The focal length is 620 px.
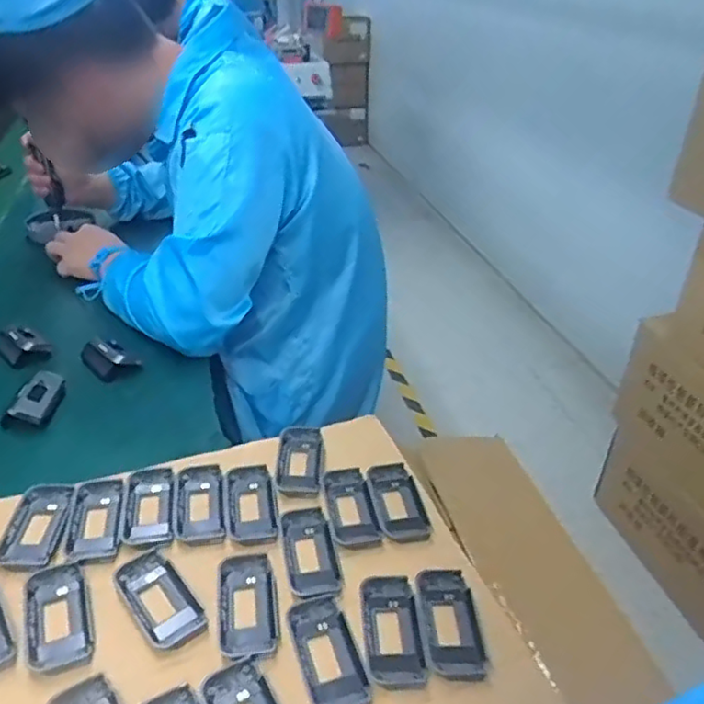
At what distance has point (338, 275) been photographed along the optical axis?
35.86 inches

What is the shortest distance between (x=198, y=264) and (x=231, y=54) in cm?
33.1

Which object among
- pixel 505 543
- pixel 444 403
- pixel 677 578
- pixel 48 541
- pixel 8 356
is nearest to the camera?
pixel 48 541

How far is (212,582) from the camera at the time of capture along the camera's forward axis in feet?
1.395

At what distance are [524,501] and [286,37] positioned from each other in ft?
6.378

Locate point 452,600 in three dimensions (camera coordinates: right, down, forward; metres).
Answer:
(0.070, 0.172, 0.427)

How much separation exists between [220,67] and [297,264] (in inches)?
10.71

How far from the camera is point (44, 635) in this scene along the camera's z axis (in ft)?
1.282

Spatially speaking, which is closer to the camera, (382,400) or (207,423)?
(207,423)

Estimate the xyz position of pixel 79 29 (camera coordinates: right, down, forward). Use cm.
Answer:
(-33.9, -40.1, 76.8)

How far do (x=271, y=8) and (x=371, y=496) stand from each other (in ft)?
8.527

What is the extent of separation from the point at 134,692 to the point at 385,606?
0.165 m

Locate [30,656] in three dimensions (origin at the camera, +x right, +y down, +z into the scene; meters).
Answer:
(-0.197, 0.187, 0.378)

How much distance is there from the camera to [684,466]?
1.224 meters

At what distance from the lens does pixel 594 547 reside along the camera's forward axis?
141.9cm

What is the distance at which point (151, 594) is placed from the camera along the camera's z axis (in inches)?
16.61

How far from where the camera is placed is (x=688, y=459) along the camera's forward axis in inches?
47.54

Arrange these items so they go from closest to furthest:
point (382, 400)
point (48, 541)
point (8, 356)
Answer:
point (48, 541) → point (8, 356) → point (382, 400)

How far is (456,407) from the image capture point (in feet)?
6.623

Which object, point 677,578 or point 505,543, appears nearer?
point 505,543

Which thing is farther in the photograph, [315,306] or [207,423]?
[315,306]

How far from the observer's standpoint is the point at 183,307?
727 millimetres

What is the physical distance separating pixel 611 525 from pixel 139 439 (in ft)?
3.983
